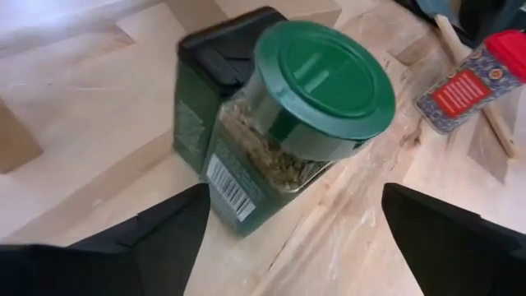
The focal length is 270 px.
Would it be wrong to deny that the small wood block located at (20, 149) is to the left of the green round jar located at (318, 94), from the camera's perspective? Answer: Yes
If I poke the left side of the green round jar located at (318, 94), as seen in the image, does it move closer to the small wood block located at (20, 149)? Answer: No
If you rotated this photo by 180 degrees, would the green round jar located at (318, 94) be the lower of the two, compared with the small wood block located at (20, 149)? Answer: Yes
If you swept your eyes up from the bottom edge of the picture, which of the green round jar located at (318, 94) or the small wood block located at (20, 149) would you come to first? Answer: The small wood block
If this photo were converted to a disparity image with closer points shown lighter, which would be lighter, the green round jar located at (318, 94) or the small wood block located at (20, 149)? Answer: The green round jar
